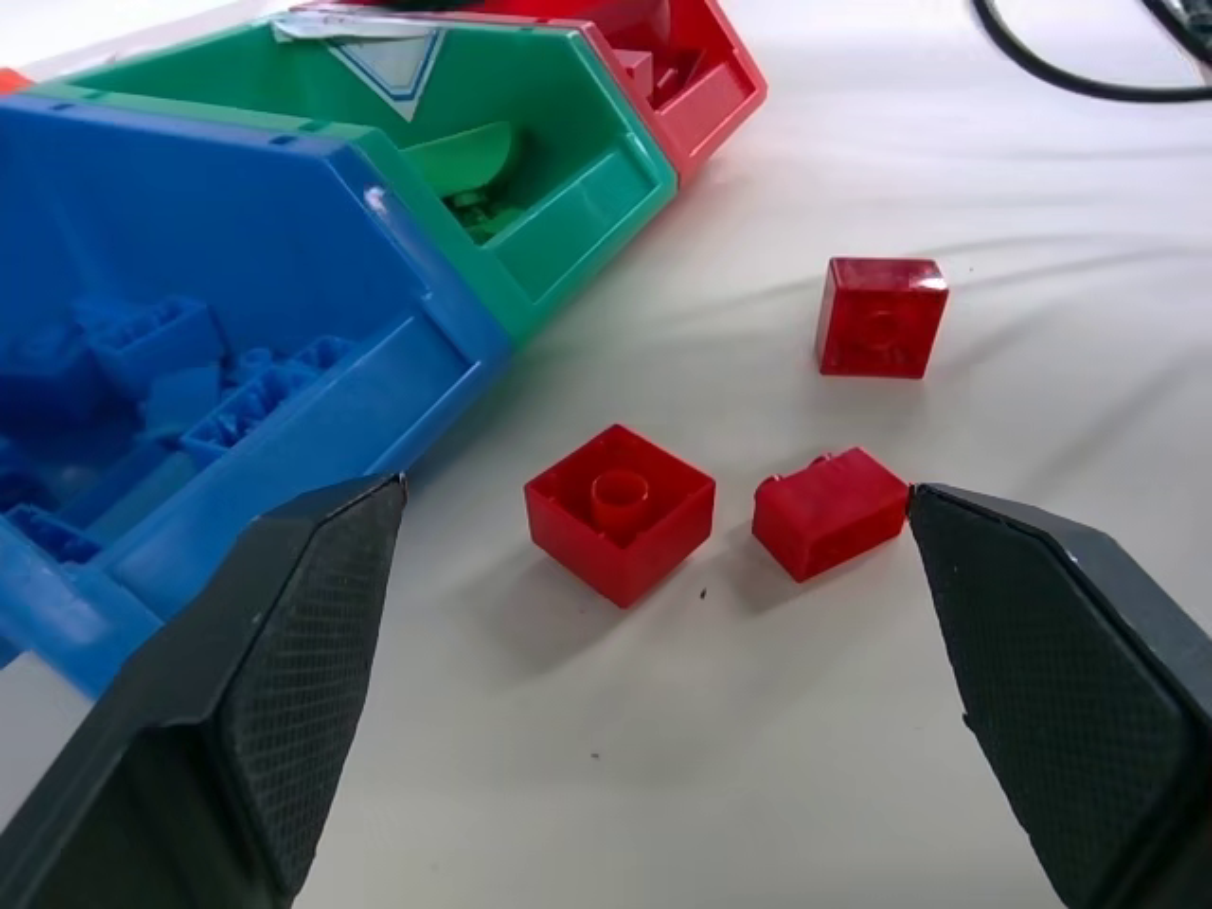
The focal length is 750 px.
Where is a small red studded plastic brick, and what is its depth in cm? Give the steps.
Position in the image: (620, 510)
Edges: (561, 460), (683, 559)
Span in pixels = sqrt((683 - 561)^2 + (559 - 460)^2) = 157 px
Actual span: about 3.7 cm
Distance = focal length * actual span / span in pixels = 750 * 3.7 / 157 = 17.7 cm
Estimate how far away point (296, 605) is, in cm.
6.8
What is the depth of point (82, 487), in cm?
20.4
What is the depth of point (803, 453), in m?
0.212
